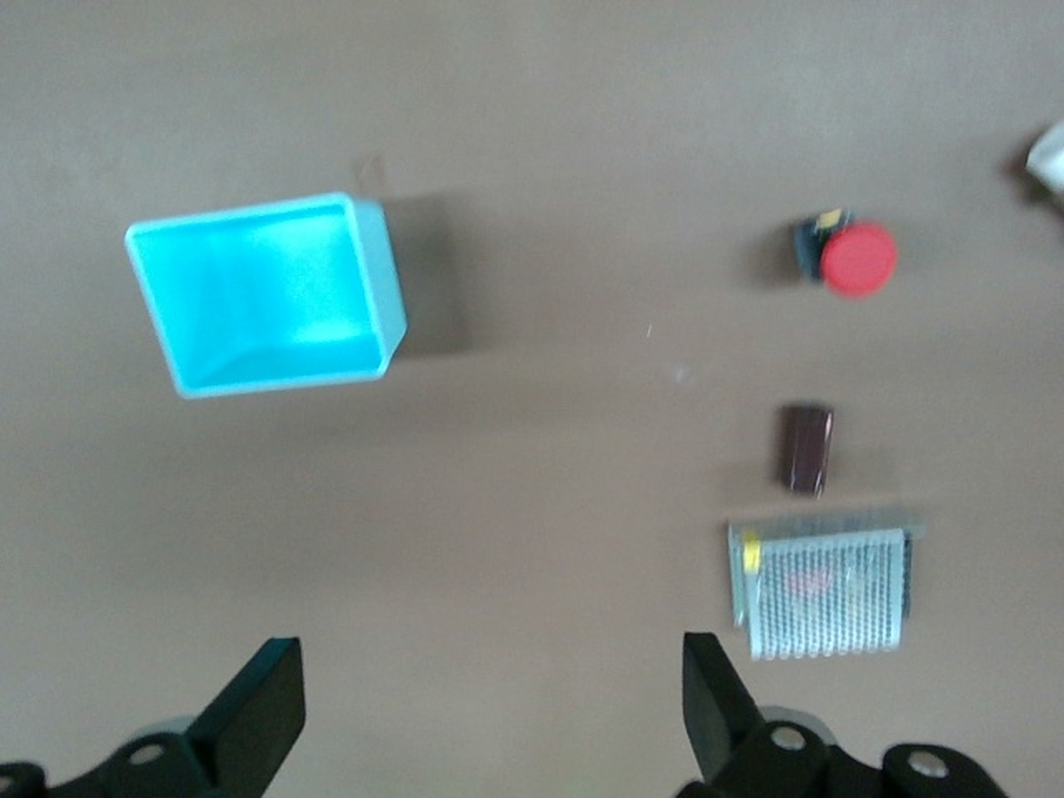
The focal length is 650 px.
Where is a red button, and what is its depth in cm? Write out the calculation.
Location: (858, 258)
Endpoints: (822, 260), (895, 260)
Apparent size = 895 − 822 = 73 px
Actual size ≈ 3.9 cm
Distance from the camera = focal length × actual size / apparent size = 650 × 3.9 / 73 = 34.7 cm
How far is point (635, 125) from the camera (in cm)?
39.9
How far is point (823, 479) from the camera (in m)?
0.450
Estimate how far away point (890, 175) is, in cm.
39.6
